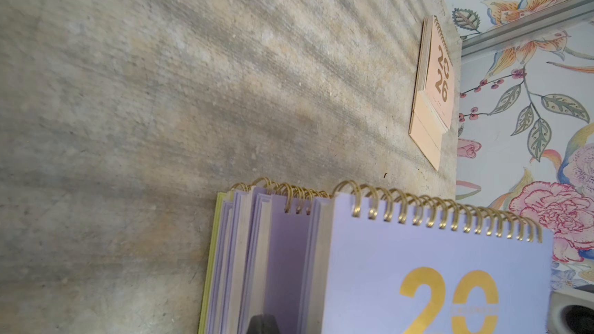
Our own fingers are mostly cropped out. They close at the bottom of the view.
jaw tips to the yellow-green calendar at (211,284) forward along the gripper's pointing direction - 4.1cm.
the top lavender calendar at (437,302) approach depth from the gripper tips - 2.2cm.
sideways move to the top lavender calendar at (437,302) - 9.0cm right.
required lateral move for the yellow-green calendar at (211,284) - Left.
